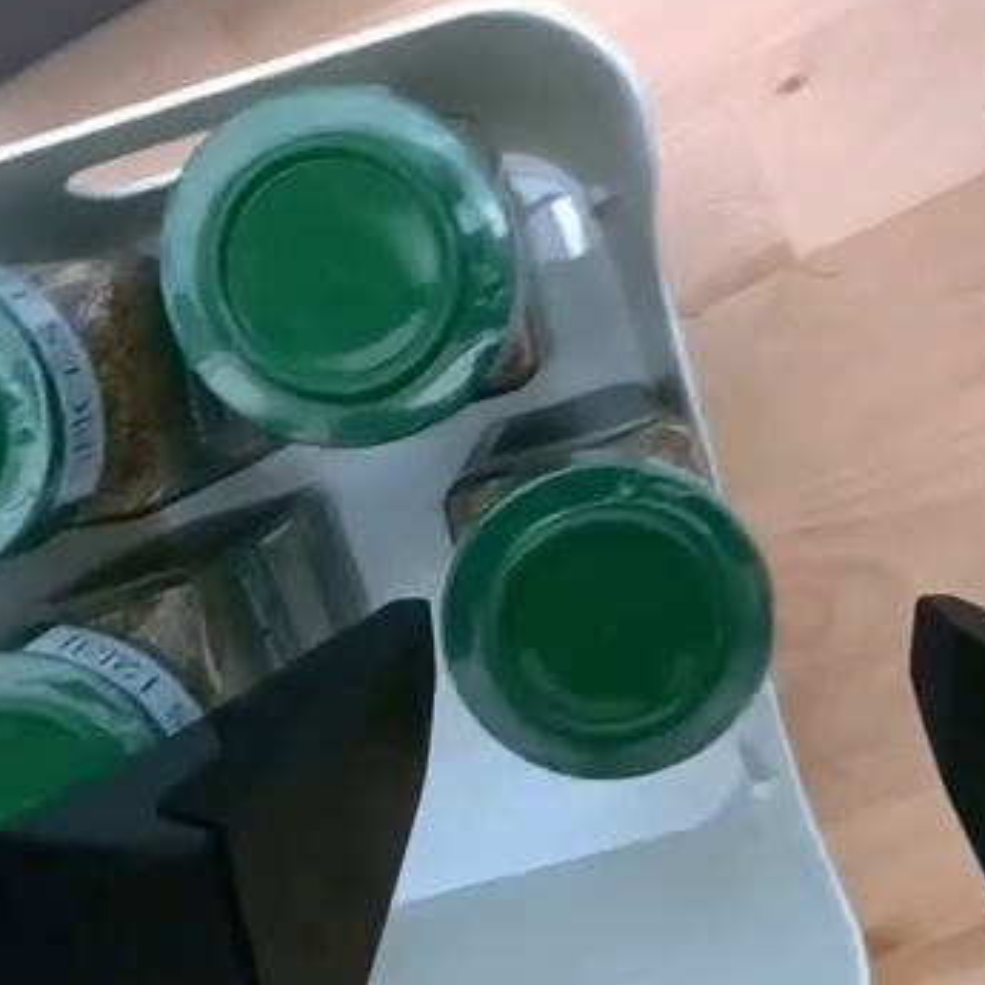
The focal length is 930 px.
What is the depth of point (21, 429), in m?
0.116
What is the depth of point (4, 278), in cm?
11.9
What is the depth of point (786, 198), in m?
0.219
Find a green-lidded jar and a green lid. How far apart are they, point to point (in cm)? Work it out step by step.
Green-lidded jar: at (346, 278), depth ≈ 11.2 cm
Green lid: at (606, 589), depth ≈ 10.5 cm
Offset in the image plane ≈ 4.8 cm
Depth offset = 11.2 − 10.5 = 0.7 cm
Straight-line distance = √(offset in the image plane² + depth offset²) = √(4.8² + 0.7²) = 4.9 cm
